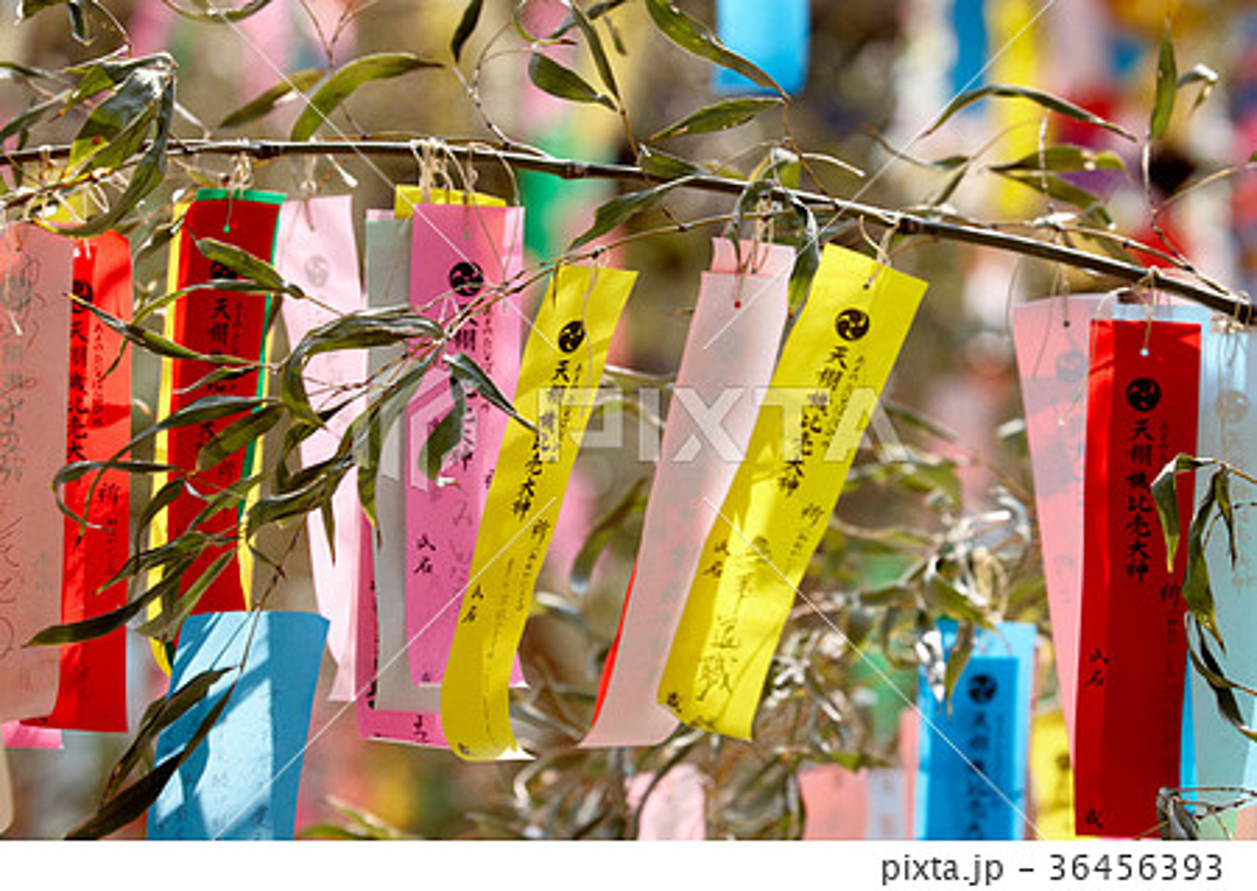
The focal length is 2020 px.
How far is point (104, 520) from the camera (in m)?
1.02
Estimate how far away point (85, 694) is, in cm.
101.6
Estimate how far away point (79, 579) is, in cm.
101.2
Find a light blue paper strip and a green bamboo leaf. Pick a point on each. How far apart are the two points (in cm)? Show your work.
Light blue paper strip: at (244, 730), depth ≈ 96.3 cm
Green bamboo leaf: at (1029, 96), depth ≈ 103.0 cm
Offset across the image ≈ 49.9 cm
Depth offset = 103.0 - 96.3 = 6.7 cm
Straight-line distance = √(offset across the image² + depth offset²) = √(49.9² + 6.7²) = 50.3 cm
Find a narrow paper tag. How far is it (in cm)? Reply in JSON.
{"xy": [1132, 576], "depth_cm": 99.0}
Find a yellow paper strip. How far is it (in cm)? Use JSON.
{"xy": [526, 501], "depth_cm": 97.7}
